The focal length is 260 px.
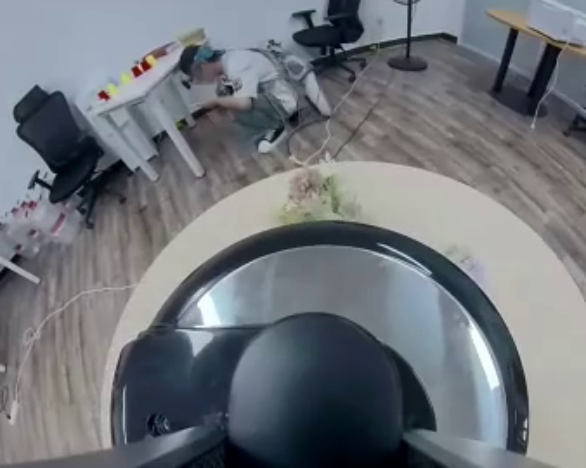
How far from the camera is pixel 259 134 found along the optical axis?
2.050 meters

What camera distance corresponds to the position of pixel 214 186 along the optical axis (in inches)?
77.98

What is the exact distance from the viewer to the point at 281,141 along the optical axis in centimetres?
208.2

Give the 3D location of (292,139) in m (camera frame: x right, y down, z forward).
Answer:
(-0.012, -0.732, 2.064)

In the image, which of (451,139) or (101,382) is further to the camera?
(451,139)

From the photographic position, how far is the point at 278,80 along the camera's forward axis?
1774mm

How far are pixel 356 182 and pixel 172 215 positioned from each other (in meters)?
1.681

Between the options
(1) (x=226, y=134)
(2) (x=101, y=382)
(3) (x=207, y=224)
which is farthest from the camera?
(1) (x=226, y=134)

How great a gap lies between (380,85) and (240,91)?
4.793 ft

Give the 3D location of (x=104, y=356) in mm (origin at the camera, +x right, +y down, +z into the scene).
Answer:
(-1231, 701, 1373)

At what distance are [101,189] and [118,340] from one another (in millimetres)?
2598

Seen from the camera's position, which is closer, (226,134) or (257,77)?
(257,77)

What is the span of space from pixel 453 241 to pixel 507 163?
1.664 meters

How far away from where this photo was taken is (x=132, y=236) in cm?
192.6

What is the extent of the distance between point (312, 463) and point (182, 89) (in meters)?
3.028

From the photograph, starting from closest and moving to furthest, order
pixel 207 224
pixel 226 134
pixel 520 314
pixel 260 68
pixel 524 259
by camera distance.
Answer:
pixel 520 314, pixel 524 259, pixel 207 224, pixel 260 68, pixel 226 134

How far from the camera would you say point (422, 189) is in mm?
540

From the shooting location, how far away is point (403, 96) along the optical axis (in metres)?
2.203

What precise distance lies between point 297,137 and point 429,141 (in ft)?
3.171

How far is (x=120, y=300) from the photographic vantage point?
1587 mm

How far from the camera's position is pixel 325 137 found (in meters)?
1.990

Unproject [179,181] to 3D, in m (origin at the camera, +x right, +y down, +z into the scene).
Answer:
(-0.930, -0.459, 2.159)
